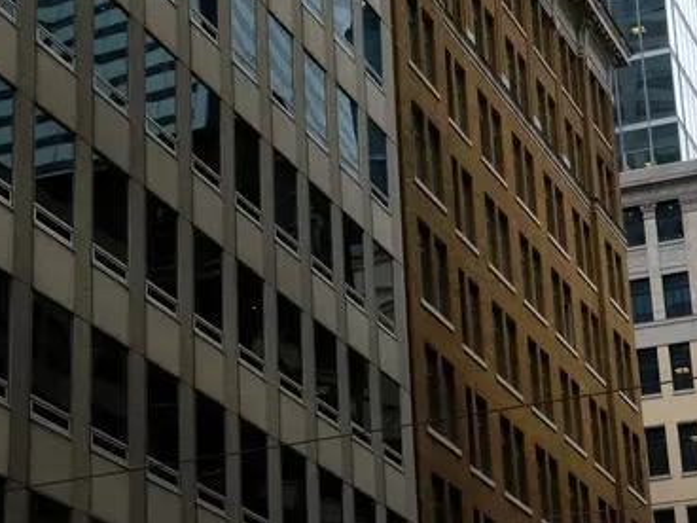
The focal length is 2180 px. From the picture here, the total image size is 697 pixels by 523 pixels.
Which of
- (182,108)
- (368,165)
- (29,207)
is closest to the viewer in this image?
(29,207)

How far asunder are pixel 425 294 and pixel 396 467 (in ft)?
22.9

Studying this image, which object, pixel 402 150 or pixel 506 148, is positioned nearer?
pixel 402 150

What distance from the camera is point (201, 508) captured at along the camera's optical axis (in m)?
44.3

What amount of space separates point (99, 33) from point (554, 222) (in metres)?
36.9

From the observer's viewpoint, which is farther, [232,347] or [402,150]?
[402,150]

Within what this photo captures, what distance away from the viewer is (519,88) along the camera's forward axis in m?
76.3

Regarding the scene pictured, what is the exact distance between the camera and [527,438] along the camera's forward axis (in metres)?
69.4

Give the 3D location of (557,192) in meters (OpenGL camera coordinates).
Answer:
(7.59, 2.51, -79.22)

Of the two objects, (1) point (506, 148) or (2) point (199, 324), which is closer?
(2) point (199, 324)

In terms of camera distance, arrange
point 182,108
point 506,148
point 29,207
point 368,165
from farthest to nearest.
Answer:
point 506,148, point 368,165, point 182,108, point 29,207

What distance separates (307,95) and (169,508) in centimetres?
1480

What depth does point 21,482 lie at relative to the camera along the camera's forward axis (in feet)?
123

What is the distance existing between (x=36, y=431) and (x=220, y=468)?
25.7 feet

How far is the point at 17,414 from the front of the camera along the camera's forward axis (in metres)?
37.6

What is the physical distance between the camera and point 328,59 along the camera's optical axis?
185 ft

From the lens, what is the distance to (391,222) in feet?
195

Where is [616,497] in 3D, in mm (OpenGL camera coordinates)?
(9721, -8554, -79442)

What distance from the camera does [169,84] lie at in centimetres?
4608

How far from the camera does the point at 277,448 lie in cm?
4834

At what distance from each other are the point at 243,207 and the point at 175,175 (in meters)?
3.71

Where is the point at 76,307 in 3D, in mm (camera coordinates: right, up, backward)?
(-5027, -859, -40259)

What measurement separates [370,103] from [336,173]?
4481mm
